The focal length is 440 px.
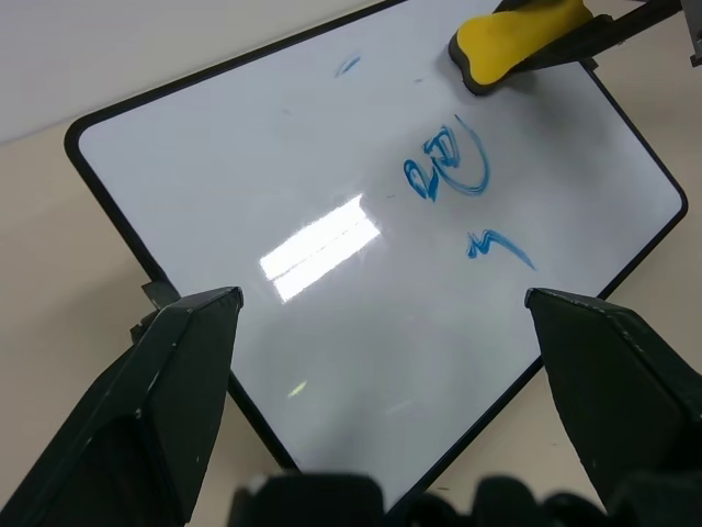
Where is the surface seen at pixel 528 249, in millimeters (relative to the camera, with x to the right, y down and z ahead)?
(90, -8, 218)

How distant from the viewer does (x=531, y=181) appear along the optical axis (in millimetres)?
230

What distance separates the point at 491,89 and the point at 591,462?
20.9cm

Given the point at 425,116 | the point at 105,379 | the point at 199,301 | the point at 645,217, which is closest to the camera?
the point at 105,379

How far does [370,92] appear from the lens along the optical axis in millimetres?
213

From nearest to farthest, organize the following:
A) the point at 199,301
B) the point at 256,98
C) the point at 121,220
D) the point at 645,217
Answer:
the point at 199,301 < the point at 121,220 < the point at 256,98 < the point at 645,217

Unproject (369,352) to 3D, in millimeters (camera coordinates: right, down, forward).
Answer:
(8, 36, 180)

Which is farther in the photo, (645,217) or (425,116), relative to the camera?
(645,217)

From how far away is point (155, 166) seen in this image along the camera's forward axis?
6.77 inches

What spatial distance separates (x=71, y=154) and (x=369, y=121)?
12.6 cm

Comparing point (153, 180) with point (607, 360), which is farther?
point (153, 180)

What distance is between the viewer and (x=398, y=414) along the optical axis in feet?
0.58

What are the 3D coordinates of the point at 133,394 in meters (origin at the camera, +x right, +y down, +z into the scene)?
(-0.031, 0.018, 0.061)

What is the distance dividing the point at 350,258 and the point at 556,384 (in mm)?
109

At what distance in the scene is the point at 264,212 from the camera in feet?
0.59

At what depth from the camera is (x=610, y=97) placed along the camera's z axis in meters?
0.27

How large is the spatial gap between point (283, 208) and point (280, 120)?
42 mm

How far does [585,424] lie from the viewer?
0.265ft

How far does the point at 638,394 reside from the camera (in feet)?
0.22

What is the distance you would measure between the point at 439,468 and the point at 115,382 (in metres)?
0.15

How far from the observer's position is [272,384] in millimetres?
165

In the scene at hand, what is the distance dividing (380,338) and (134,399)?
130mm

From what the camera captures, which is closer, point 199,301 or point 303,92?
point 199,301
